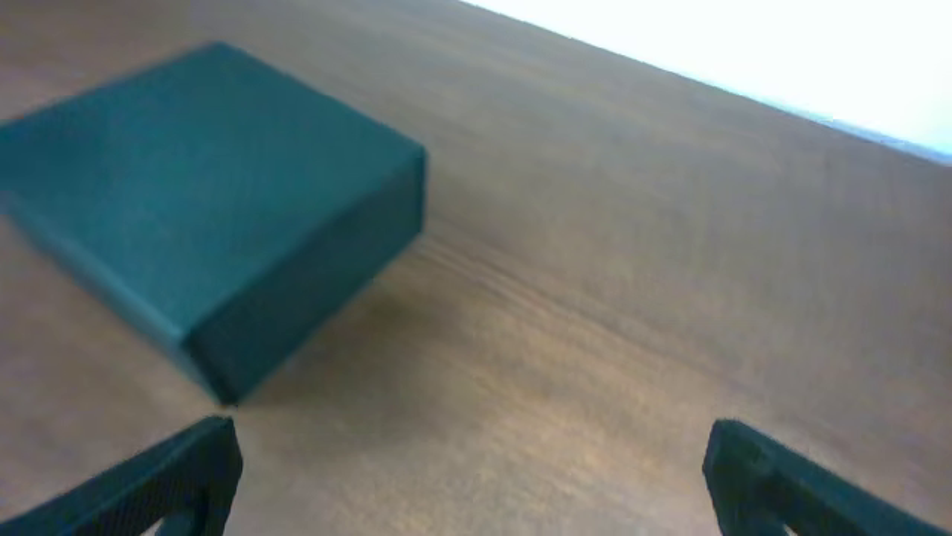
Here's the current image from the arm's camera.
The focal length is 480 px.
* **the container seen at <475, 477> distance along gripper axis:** 12 centimeters
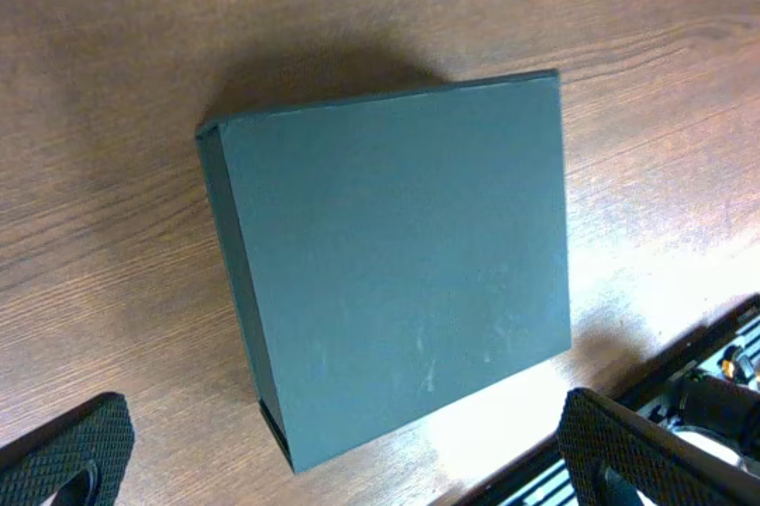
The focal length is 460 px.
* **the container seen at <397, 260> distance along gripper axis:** 14 centimeters
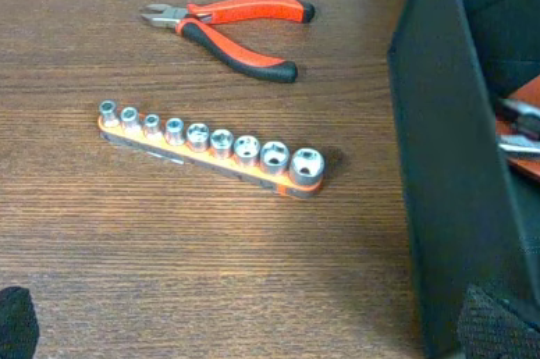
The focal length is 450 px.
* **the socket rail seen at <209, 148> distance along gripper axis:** 14 centimeters
